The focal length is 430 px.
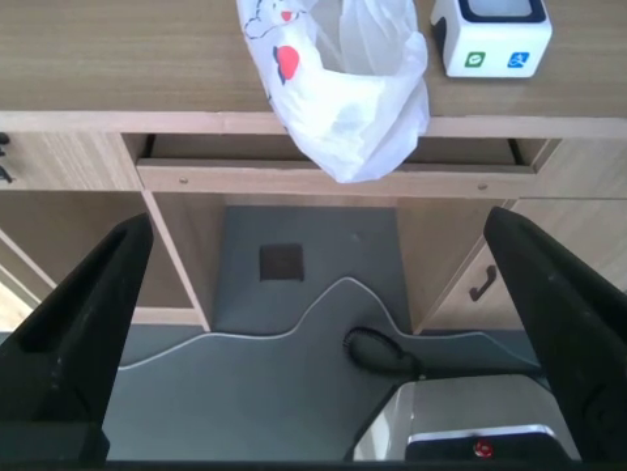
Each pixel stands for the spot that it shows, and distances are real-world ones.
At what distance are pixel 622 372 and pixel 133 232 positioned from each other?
0.377ft

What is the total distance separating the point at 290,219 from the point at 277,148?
65.8 centimetres

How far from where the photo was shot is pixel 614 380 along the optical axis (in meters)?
0.08

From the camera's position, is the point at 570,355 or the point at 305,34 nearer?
the point at 570,355

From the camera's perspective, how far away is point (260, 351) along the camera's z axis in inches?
39.78

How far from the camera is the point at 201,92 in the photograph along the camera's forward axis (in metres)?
0.45

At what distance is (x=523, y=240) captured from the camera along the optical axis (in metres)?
0.12

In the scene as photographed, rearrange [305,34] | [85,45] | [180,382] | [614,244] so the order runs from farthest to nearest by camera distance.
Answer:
[180,382] > [614,244] > [85,45] > [305,34]

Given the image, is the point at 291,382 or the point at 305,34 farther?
the point at 291,382

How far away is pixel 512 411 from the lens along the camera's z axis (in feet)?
2.48

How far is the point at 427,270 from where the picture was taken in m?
0.95

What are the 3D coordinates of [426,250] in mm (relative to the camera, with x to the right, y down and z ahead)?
(244, 33, 963)

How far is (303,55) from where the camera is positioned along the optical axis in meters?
0.33

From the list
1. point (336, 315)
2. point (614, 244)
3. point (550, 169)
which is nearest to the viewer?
point (550, 169)

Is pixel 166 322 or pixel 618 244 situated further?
pixel 166 322

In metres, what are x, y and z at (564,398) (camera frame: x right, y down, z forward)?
(0.056, 0.037, 0.101)

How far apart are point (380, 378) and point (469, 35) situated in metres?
0.77

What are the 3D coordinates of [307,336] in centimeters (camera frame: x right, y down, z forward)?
(-1.7, 24.5, 103.8)

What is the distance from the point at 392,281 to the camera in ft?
3.69

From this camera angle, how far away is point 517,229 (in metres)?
0.12

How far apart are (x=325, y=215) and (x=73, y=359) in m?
1.14

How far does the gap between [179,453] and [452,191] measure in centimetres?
77.2

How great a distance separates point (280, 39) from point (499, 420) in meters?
0.69
